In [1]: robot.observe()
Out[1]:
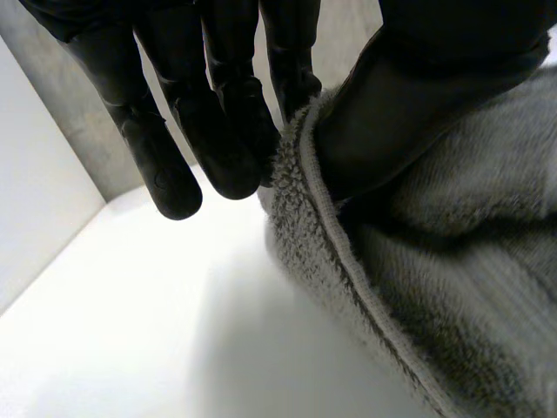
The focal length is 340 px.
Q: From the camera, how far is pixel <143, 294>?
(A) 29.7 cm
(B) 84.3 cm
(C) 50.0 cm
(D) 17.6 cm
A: A
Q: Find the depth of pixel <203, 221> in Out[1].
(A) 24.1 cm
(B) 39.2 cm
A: B
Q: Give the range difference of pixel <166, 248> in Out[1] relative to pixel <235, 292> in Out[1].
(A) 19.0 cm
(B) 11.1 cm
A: B
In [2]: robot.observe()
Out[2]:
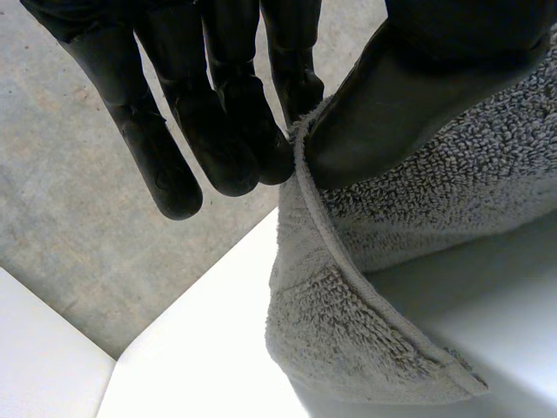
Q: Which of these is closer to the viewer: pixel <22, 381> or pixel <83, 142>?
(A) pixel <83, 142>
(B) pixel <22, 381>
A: B
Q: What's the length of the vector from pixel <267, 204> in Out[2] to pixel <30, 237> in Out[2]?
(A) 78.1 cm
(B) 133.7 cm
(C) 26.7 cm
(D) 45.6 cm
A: D
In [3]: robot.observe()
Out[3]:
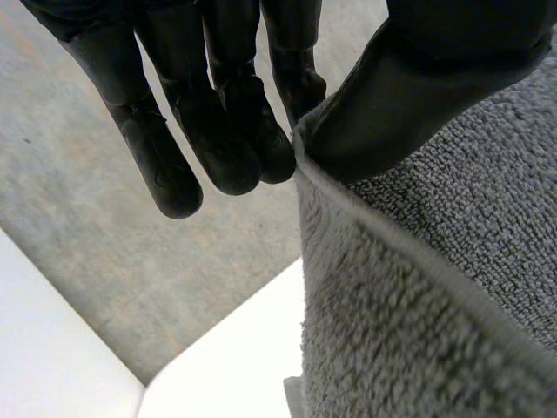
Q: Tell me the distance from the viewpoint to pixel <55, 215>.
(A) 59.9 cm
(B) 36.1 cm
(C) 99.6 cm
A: A
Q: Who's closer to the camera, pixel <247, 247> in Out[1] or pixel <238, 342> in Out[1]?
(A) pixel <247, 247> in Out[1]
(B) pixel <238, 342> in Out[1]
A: B
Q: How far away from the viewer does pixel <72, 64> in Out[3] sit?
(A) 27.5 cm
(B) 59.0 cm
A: B
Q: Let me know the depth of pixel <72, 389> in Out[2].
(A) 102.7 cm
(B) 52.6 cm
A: B
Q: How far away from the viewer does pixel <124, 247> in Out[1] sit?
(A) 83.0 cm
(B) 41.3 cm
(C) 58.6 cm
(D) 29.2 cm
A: B
